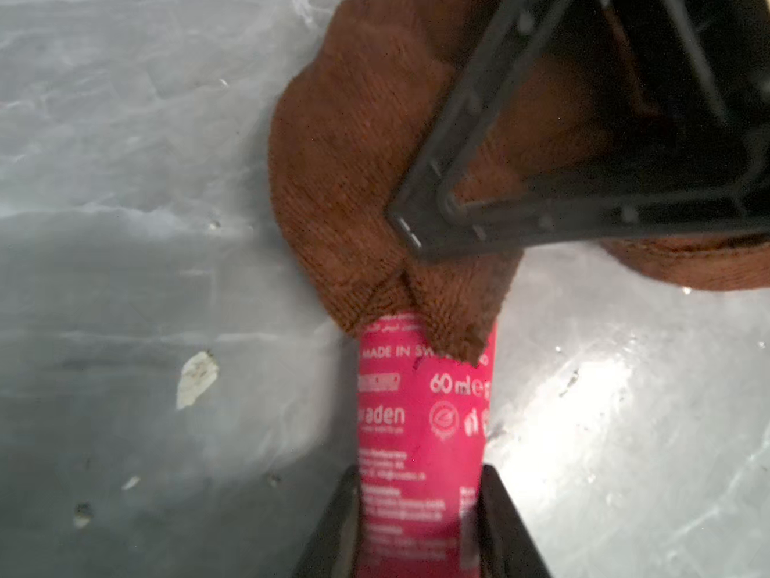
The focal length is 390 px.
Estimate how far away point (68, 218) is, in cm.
10.3
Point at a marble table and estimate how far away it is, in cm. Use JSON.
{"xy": [68, 156], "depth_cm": 10.7}
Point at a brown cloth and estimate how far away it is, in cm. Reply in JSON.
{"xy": [369, 156], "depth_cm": 9.3}
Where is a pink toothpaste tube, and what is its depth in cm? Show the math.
Pixel: (422, 427)
Edges: (358, 462), (482, 465)
Size in pixels = √((482 − 358)² + (465 − 462)²) = 124 px
Physical size ≈ 2.9 cm
Distance from the camera = focal length × physical size ÷ size in pixels = 390 × 2.9 ÷ 124 = 9.1 cm
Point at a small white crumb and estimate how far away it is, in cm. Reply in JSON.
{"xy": [196, 378], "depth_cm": 10.0}
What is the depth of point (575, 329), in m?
0.116
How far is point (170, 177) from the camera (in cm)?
10.9
